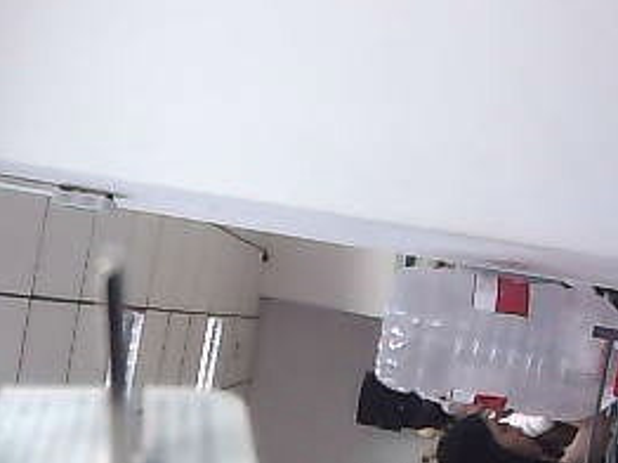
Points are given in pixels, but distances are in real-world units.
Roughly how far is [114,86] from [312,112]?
362 mm

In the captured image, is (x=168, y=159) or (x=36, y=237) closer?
(x=168, y=159)

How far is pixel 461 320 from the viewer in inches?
87.58

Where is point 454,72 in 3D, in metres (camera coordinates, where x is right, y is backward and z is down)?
(0.237, -1.885, -0.262)

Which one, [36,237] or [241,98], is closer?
[241,98]

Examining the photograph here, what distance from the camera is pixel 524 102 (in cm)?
186.7

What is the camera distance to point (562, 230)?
6.036ft

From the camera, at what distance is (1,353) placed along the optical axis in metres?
3.601

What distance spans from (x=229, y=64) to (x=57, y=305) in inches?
92.05

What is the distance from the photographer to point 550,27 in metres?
1.878

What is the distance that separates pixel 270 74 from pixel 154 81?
208 millimetres

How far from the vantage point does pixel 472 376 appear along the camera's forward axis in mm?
2221

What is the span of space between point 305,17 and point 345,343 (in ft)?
9.983

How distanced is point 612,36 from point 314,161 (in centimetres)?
50.9

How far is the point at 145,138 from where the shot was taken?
1.931 metres

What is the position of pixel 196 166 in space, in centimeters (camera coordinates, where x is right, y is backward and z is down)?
(-19.8, -191.6, -11.6)

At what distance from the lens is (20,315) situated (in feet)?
12.185

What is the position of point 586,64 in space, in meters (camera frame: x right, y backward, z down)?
(0.442, -1.865, -0.264)

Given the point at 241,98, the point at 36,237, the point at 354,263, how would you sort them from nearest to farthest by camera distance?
the point at 241,98
the point at 36,237
the point at 354,263

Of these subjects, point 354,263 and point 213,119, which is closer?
point 213,119

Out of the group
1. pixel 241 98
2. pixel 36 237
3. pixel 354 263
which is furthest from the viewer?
pixel 354 263

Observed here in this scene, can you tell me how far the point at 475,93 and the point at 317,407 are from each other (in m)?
3.120

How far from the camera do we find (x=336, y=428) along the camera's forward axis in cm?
480.2
